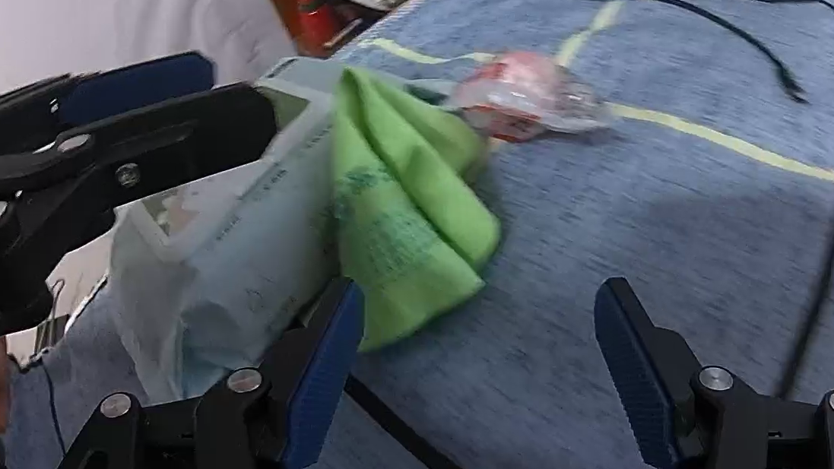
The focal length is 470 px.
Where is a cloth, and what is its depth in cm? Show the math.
Location: (417, 236)
Opposite edges: (406, 93), (426, 321)
Size in the image = √((426 − 406)² + (321 − 93)²) = 229 px
Physical size ≈ 8.1 cm
Distance = focal length × physical size ÷ size in the image = 470 × 8.1 ÷ 229 = 16.6 cm
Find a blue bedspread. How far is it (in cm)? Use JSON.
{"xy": [708, 195], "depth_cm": 16.7}
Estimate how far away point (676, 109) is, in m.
0.202
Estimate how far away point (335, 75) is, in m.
0.198
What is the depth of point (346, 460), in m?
0.129
